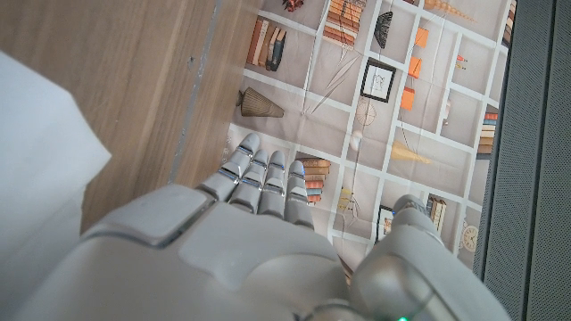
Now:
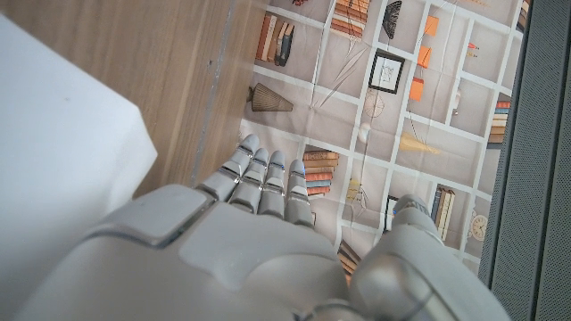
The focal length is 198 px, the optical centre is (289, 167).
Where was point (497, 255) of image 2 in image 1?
[487, 265]
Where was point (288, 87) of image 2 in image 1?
[279, 93]
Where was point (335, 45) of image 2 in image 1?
[328, 53]
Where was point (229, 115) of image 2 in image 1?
[215, 118]
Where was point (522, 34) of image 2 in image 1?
[507, 49]
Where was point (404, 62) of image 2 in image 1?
[395, 72]
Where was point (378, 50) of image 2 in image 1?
[370, 59]
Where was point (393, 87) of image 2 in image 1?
[384, 96]
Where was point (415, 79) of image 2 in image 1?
[406, 89]
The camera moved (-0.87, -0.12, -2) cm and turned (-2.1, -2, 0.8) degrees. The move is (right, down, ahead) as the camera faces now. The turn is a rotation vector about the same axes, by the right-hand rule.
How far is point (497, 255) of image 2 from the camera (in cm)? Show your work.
Match in image 1: (487, 265)
Lens distortion: small, but non-square pixels can throw off triangulation
Estimated depth ≈ 116.5 cm
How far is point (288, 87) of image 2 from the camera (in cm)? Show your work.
Match in image 1: (279, 93)
Lens distortion: small, but non-square pixels can throw off triangulation
Estimated depth ≈ 57.9 cm
